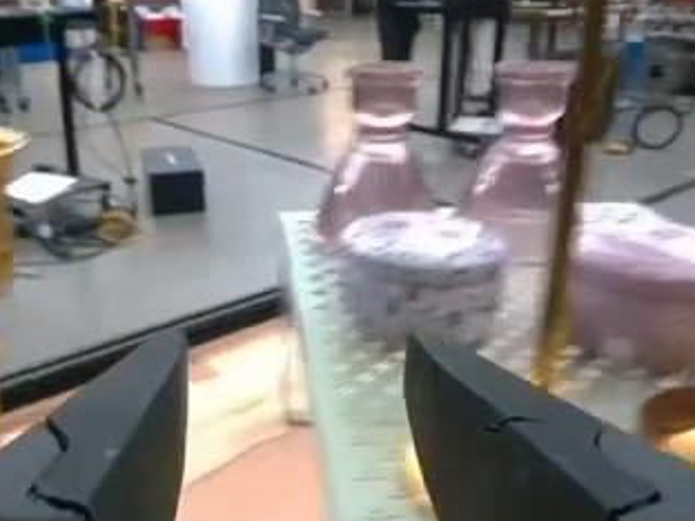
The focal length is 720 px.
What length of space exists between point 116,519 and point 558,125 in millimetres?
350

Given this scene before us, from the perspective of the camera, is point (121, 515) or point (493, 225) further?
point (493, 225)

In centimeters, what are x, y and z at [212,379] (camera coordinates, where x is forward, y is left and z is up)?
(52.7, 10.1, -8.8)

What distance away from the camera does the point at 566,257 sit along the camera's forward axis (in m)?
0.188

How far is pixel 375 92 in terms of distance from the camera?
1.186ft

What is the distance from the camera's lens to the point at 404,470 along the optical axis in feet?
0.702

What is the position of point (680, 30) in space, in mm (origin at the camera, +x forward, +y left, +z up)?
(4968, -2112, 1493)

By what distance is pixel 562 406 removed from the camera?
8.5 cm

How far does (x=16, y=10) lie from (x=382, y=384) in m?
1.738

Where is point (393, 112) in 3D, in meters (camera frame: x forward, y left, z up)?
(0.365, -0.021, 0.074)

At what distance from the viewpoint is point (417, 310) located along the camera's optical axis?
265 mm

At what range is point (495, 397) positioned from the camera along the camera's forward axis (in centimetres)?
8.6

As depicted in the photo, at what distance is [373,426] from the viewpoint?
0.234 meters

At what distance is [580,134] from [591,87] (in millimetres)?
11

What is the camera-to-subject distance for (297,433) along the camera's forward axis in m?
0.474

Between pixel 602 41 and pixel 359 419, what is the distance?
132 mm

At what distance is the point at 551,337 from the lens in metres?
0.199

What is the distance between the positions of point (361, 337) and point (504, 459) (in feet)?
0.674

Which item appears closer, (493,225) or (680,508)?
(680,508)
